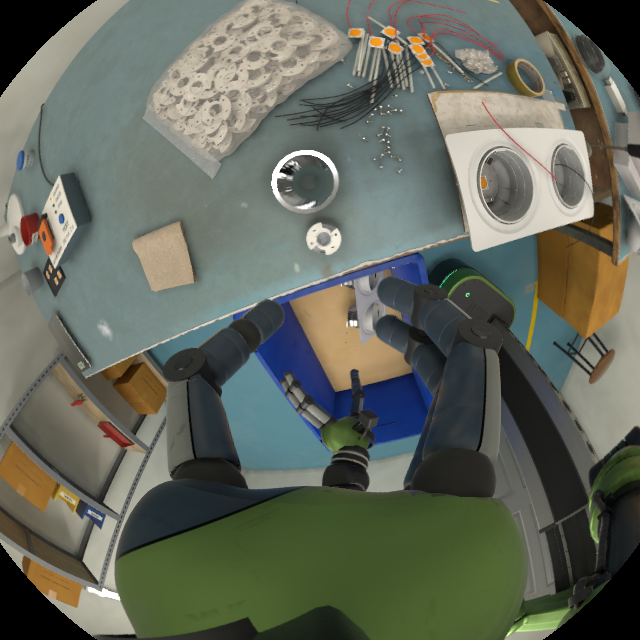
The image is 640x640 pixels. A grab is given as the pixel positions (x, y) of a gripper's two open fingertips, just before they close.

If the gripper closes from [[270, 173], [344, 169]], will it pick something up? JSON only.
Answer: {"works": true}

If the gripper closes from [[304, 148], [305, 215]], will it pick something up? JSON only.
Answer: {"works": true}

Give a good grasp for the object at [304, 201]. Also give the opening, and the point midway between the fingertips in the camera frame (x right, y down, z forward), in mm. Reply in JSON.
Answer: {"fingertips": [[298, 216], [316, 148]], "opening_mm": 90, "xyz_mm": [-15, -164, 248]}

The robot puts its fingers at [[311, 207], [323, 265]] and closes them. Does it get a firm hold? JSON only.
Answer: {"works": false, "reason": "blocked"}

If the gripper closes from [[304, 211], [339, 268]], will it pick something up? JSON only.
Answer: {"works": false, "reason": "blocked"}

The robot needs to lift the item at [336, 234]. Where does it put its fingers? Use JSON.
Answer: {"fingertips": [[299, 231], [349, 240]]}

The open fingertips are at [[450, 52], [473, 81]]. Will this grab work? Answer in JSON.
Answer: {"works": false, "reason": "slips"}

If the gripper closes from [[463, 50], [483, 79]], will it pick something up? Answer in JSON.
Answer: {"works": true}

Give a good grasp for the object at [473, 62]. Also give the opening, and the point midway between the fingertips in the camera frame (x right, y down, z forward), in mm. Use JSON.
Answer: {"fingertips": [[459, 50], [485, 77]], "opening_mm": 53, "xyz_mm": [208, -348, 126]}

